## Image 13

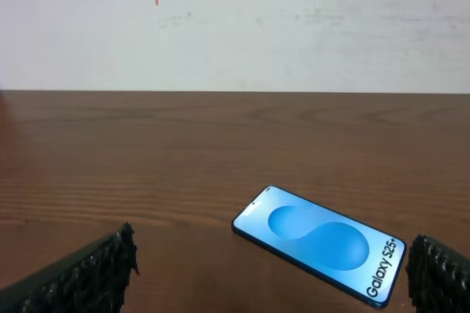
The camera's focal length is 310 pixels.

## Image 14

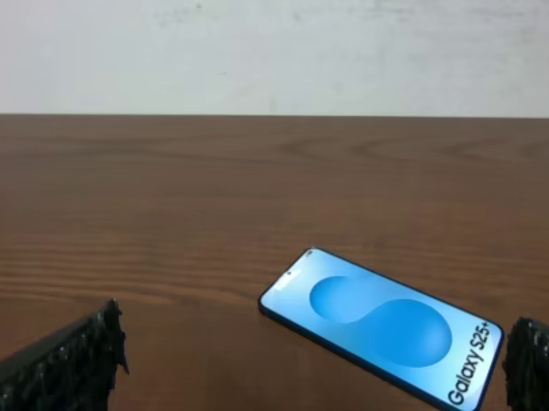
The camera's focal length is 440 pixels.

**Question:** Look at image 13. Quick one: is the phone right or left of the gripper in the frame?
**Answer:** right

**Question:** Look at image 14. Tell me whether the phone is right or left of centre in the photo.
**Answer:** right

